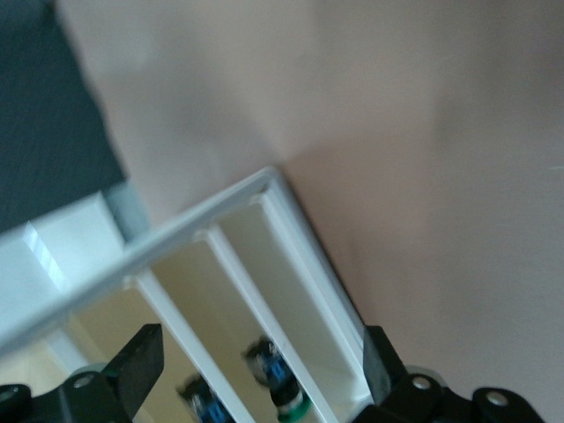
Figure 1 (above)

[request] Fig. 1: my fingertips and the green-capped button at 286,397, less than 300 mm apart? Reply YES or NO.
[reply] YES.
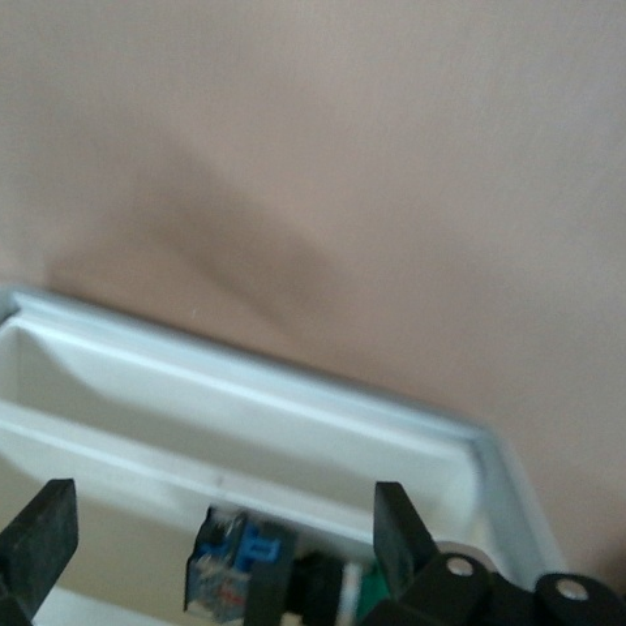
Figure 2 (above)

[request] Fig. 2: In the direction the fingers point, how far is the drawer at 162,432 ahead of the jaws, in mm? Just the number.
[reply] 110
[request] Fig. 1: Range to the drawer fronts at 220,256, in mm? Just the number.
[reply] 299
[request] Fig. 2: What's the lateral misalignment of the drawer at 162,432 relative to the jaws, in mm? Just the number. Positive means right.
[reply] -41
